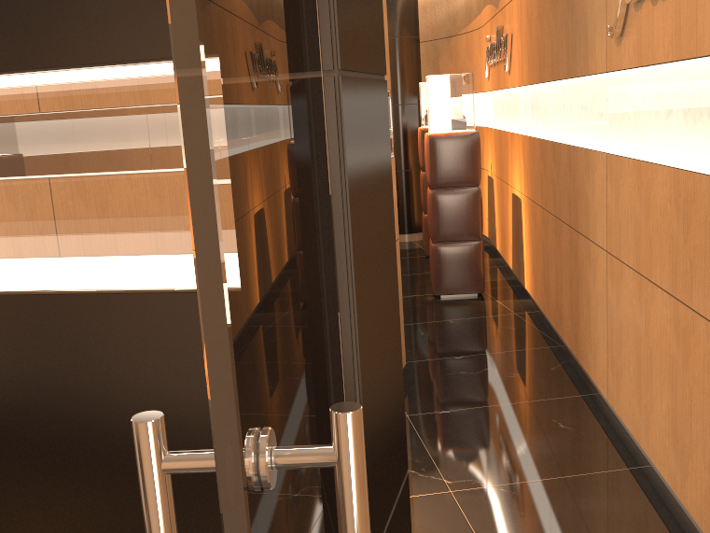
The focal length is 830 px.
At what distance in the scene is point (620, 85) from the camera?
3.95 metres

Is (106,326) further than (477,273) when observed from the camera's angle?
No

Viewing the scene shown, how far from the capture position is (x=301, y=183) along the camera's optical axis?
38.5 inches

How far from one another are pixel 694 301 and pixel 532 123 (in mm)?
3704

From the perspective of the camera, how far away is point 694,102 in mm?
2989

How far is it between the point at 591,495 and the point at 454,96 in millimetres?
4377

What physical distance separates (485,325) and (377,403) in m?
5.12

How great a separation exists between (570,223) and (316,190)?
4344 mm

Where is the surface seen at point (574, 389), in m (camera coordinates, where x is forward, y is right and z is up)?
(5.01, 1.33, -0.75)

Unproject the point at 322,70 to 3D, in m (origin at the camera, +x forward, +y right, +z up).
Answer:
(1.35, -0.05, 0.32)

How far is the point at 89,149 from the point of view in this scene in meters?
1.48

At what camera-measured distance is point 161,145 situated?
1.45 m

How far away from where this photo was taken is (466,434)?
4.44 m

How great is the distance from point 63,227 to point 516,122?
632 centimetres

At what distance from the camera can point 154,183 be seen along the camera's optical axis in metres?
1.47

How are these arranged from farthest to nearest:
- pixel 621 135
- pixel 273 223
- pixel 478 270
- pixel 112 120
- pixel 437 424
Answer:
1. pixel 478 270
2. pixel 437 424
3. pixel 621 135
4. pixel 112 120
5. pixel 273 223

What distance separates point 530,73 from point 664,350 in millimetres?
3560

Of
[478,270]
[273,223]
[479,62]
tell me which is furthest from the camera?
[479,62]

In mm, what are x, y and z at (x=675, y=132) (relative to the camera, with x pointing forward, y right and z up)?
(3214, 1244, 522)

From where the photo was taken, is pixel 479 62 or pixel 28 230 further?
pixel 479 62

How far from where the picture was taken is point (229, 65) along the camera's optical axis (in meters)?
0.58

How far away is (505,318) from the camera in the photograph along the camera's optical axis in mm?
6751

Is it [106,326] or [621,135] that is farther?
[621,135]
